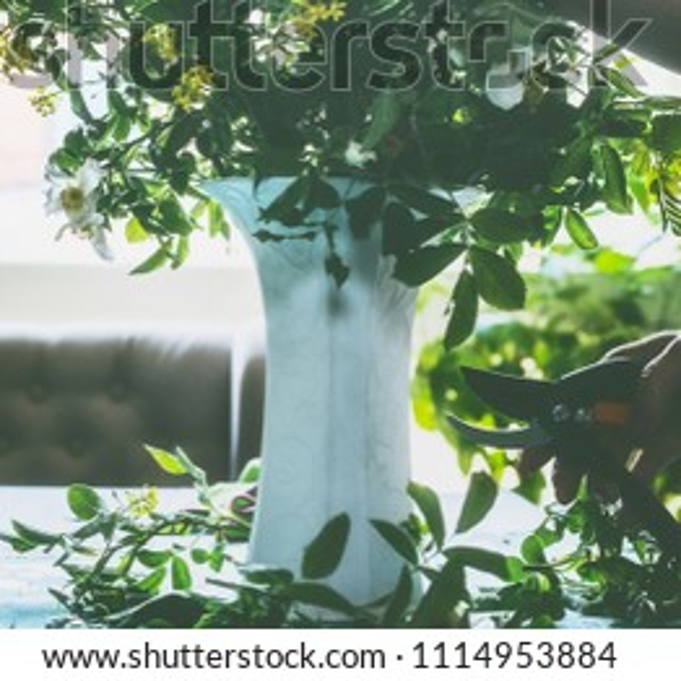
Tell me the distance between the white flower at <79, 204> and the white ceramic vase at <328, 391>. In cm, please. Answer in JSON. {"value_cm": 18.6}
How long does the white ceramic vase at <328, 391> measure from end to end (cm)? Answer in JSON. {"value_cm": 25.1}
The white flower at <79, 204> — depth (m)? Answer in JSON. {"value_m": 1.326}
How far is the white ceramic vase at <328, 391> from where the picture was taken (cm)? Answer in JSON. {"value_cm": 134.9}
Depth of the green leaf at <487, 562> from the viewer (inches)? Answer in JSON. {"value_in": 48.8}
